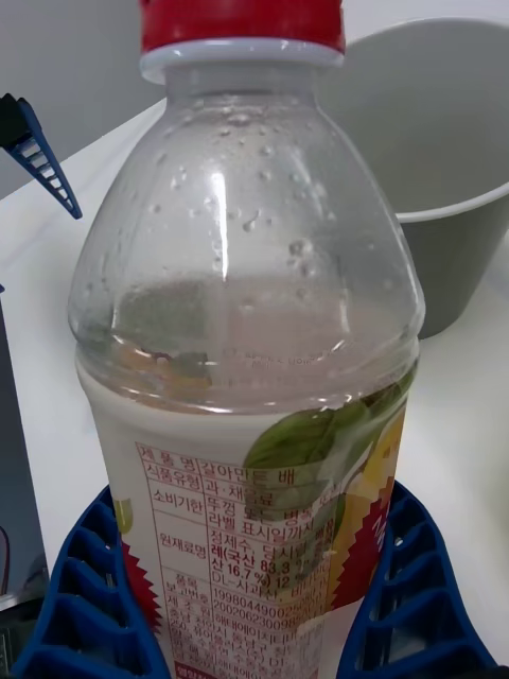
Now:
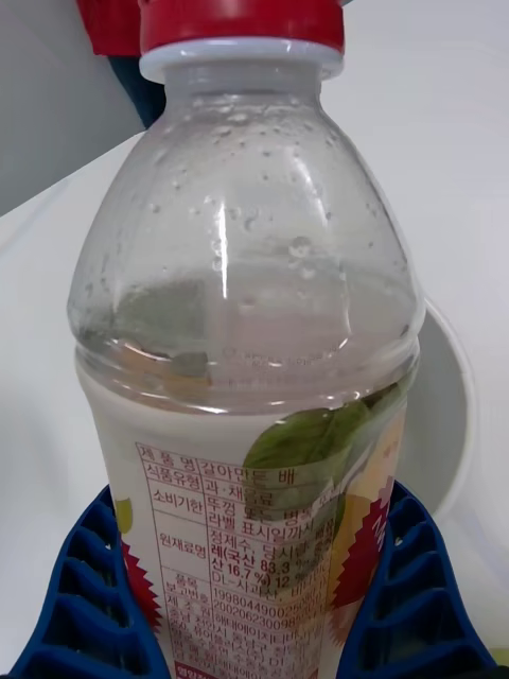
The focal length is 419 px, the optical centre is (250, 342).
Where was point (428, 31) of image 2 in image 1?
out of view
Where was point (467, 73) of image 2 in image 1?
out of view
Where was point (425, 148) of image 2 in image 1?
out of view
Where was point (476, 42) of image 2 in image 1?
out of view
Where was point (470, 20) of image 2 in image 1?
out of view
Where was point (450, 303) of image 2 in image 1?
out of view
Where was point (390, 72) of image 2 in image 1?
out of view
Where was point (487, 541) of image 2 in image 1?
out of view
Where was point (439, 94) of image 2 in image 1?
out of view
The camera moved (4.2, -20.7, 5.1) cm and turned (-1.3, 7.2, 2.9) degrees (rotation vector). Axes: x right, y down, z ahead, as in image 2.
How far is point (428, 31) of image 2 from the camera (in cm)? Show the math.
Match in image 1: out of view, so can't triangulate
Depth ≈ 66.6 cm
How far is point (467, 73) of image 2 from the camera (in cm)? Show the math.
Match in image 1: out of view, so can't triangulate
Depth ≈ 61.8 cm
